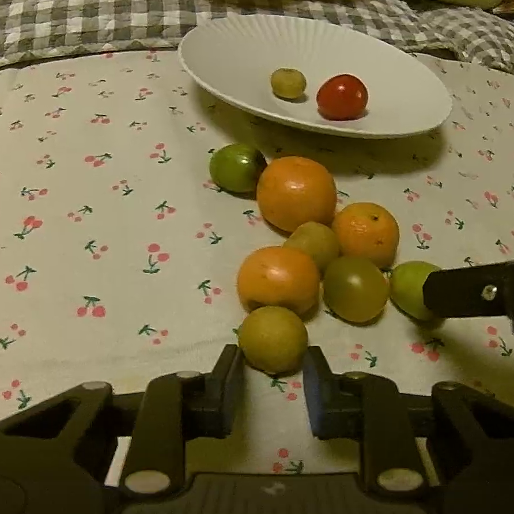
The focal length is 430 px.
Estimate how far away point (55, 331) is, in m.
0.169
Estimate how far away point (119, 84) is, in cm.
30.8
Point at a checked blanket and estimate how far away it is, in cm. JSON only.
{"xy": [19, 5], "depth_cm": 30.3}
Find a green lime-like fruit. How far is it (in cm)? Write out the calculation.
Position in the image: (408, 286)
Endpoints: (414, 260), (415, 321)
Apparent size = √((415 - 414)² + (321 - 260)²) = 61 px
Actual size ≈ 2.9 cm
Depth = focal length × actual size / apparent size = 430 × 2.9 / 61 = 20.4 cm
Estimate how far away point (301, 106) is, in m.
0.315
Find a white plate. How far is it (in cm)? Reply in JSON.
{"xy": [233, 52], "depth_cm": 32.3}
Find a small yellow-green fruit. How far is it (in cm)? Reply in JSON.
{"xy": [288, 83], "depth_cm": 30.2}
